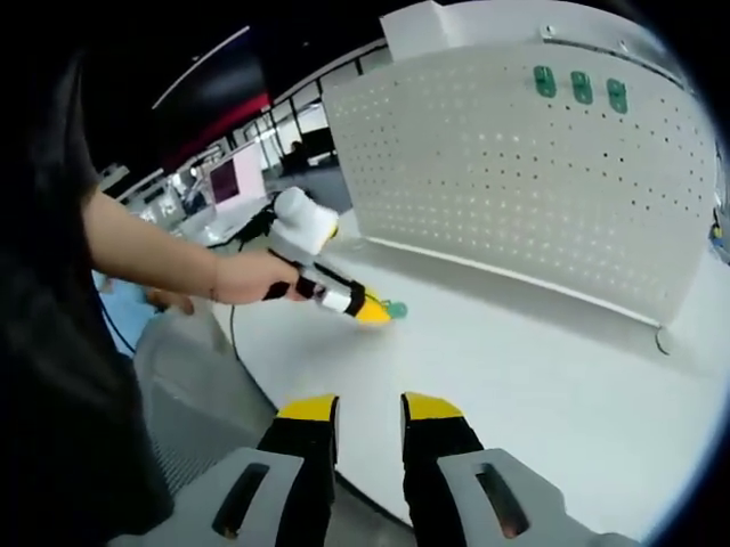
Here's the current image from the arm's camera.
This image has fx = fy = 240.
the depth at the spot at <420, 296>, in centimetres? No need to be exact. Roughly 39 centimetres from the viewpoint.
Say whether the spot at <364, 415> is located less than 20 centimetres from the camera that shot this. No
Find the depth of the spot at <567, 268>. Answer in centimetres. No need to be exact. The camera is 28 centimetres from the spot at <567, 268>.
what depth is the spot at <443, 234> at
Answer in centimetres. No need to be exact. Depth: 43 centimetres.
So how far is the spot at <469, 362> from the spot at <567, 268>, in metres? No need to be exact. ~0.22 metres
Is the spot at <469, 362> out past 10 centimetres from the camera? Yes
